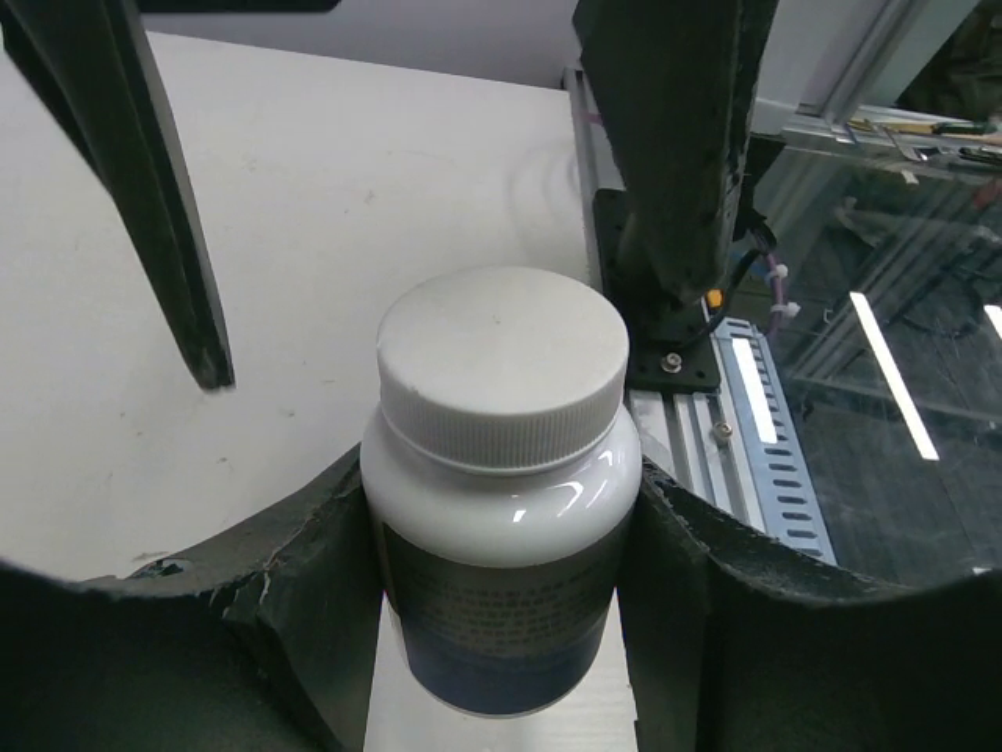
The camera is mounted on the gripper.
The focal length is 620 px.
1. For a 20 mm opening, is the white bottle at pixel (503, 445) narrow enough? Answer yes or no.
no
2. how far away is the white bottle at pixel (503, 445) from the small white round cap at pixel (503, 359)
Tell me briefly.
13 mm
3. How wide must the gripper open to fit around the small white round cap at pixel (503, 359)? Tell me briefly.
Looks like 36 mm.
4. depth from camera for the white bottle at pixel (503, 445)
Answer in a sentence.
I'd say 85 mm.
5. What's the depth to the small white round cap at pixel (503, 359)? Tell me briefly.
89 mm from the camera.
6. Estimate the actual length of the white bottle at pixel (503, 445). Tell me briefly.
86 mm end to end.
